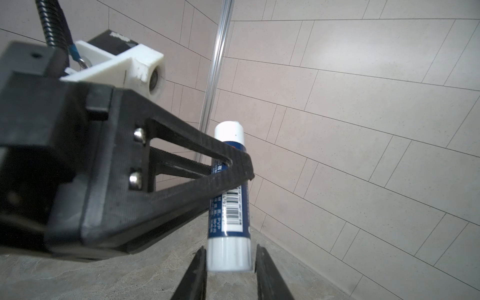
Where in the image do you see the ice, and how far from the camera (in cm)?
I'd need a view that shows the ice, and this one doesn't.
At which pixel can you see a glue stick, and how far away, in cm?
column 230, row 208, 9.4 cm
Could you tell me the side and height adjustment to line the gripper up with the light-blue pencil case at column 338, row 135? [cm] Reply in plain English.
I don't see the light-blue pencil case anywhere in the frame.
